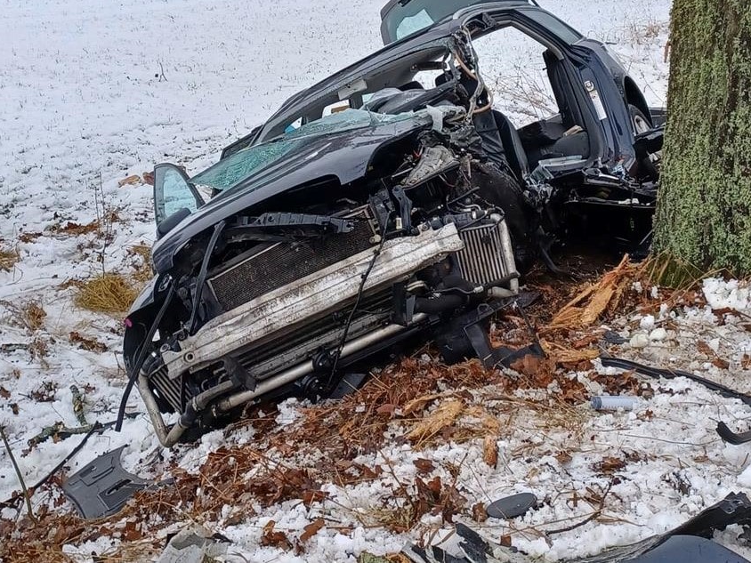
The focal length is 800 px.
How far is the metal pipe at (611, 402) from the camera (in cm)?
295.1
